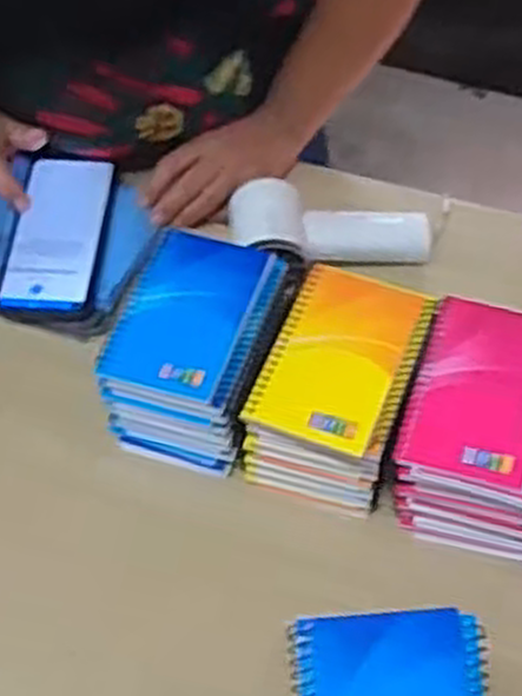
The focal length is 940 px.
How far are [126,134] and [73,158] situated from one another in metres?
0.058

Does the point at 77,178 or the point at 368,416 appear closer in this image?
the point at 368,416

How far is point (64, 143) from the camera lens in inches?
32.42

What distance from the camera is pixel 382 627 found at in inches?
18.53

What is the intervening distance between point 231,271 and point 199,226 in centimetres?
14.3

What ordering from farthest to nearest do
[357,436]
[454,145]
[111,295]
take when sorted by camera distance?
[454,145] → [111,295] → [357,436]

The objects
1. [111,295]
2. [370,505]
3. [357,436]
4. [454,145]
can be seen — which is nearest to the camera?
[357,436]

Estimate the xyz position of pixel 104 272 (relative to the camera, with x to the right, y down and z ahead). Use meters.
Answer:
(-0.130, -0.062, 0.791)

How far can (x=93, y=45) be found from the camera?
76.5 cm

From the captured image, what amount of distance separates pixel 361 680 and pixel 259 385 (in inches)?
9.05

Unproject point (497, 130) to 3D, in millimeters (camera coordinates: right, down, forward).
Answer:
(631, -578, 2516)

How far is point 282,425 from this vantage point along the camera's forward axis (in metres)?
0.618

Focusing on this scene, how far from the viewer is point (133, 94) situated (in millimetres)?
792

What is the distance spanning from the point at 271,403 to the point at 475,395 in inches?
5.36

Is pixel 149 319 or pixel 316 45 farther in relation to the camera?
pixel 316 45

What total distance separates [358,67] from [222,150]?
0.458ft

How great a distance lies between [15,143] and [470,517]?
487mm

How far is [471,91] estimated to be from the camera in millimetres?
2476

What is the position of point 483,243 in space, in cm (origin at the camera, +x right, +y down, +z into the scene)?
(19.6, -9.2, 82.3)

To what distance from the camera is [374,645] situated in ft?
1.533

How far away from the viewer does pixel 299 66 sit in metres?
0.821

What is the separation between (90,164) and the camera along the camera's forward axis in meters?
0.843

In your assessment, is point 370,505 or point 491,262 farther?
point 491,262
